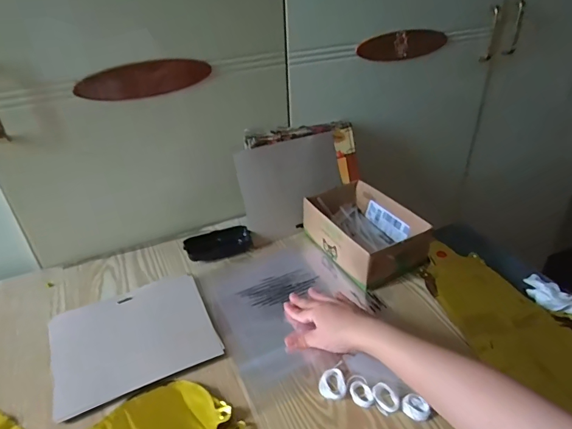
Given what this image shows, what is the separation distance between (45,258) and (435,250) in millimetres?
631

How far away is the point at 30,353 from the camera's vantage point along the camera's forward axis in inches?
20.38

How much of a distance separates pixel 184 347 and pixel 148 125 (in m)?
0.407

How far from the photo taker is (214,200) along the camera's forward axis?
2.514ft

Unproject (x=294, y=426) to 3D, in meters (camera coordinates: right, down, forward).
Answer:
(0.009, 0.228, 0.425)

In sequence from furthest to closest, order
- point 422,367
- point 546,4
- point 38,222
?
point 546,4
point 38,222
point 422,367

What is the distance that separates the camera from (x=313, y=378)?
0.470 meters

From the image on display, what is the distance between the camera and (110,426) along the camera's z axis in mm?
425

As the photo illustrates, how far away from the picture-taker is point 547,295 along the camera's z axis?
1.881ft

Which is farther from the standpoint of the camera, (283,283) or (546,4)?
(546,4)

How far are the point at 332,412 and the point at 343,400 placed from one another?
19 millimetres

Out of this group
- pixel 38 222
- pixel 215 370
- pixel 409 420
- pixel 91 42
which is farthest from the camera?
pixel 91 42

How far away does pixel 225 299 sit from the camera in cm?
57.4

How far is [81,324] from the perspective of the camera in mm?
553

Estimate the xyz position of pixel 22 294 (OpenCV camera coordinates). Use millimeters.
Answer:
(-402, 121, 604)

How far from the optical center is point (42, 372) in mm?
493

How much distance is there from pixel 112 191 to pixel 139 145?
0.309 ft

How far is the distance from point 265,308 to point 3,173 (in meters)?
0.442

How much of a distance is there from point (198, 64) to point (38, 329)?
1.452 ft

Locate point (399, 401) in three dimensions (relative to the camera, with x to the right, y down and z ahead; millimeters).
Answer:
(126, 208, 439)

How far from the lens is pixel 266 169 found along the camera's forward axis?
69.4 centimetres

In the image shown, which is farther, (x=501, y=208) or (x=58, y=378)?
(x=501, y=208)
